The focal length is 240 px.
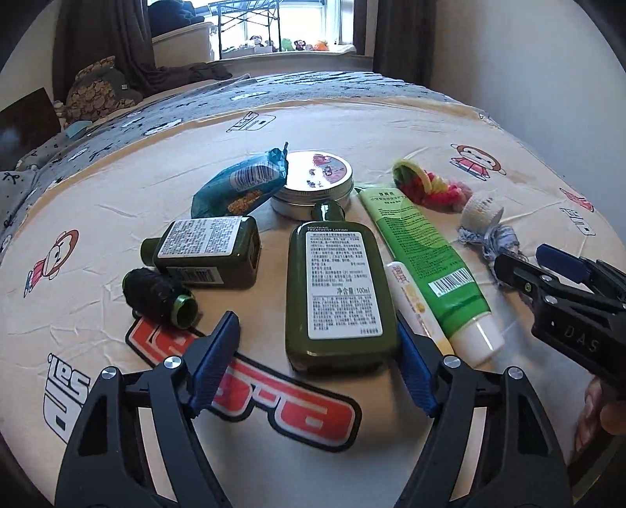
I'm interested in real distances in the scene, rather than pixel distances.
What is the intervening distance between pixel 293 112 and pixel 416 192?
0.945ft

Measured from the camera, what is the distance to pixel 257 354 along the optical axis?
0.363ft

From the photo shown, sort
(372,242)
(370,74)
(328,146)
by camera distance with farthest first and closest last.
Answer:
(370,74), (328,146), (372,242)

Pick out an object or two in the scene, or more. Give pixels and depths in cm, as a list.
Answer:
- crinkled teal foil packet [238,187]: 15.2 cm
- cream cotton sheet [391,129]: 32.5 cm
- soft green plastic tube [423,250]: 14.3 cm
- smaller squat green bottle [207,254]: 12.2 cm
- round brushed-metal tin [313,183]: 16.3 cm
- black cylinder [158,296]: 10.4 cm

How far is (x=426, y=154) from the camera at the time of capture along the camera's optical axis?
10.55 inches

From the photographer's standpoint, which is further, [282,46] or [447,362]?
[282,46]

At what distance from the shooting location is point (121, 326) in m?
0.114

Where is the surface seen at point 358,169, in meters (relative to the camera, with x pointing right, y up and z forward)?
(0.045, 0.084, 0.231)

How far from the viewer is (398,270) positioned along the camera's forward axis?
12.8cm

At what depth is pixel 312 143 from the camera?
274 millimetres

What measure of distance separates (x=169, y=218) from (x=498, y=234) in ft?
0.876

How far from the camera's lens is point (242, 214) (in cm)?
15.9

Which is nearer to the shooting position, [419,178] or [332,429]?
[332,429]

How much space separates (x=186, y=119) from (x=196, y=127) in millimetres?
104

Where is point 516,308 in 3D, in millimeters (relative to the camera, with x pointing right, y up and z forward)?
(139, -39, 118)

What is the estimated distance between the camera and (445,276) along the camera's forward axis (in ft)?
0.411

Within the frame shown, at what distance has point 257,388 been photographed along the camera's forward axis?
99mm

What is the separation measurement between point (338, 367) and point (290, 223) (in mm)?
110
